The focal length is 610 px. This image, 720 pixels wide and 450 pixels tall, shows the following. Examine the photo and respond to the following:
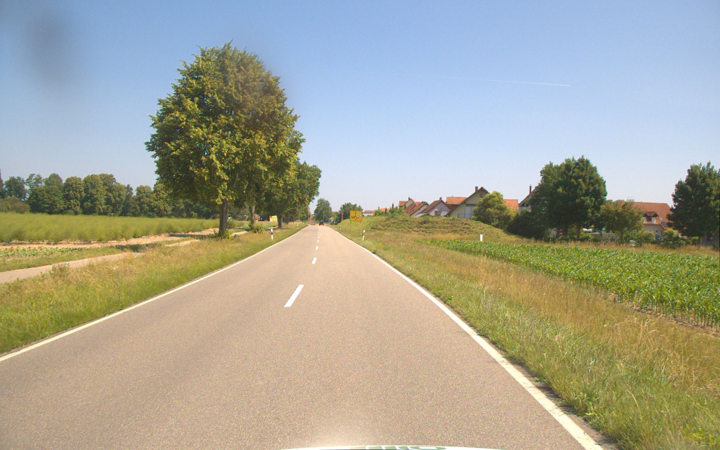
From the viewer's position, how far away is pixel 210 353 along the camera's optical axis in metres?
7.24

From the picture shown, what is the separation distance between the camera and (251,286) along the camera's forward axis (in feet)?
49.2

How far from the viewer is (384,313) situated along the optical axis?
34.2 ft

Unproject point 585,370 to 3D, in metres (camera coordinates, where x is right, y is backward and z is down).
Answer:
(1.96, -5.41, 1.27)

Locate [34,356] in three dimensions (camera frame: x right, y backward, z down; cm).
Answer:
(-394, -720, 154)

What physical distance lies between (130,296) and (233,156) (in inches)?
923

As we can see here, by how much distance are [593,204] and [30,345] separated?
77.6m

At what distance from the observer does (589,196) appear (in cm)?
7634

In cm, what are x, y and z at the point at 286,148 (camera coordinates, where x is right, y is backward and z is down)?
(-509, -3866, -445)

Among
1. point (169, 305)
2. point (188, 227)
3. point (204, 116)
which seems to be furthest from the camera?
point (188, 227)

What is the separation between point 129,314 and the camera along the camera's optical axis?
10432mm

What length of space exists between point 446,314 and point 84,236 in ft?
129

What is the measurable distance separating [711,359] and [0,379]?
7974 mm

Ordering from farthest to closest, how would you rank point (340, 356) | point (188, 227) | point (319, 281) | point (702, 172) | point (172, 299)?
point (702, 172), point (188, 227), point (319, 281), point (172, 299), point (340, 356)

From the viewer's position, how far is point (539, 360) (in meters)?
6.30

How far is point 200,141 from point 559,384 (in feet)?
106

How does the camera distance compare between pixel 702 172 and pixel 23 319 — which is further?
pixel 702 172

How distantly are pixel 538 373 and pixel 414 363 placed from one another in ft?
4.33

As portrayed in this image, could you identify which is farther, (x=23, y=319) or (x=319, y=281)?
(x=319, y=281)

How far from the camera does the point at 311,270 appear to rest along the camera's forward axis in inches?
772

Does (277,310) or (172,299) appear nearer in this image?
(277,310)

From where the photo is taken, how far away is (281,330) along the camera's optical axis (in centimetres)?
869

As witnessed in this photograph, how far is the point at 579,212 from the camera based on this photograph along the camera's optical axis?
7690 centimetres
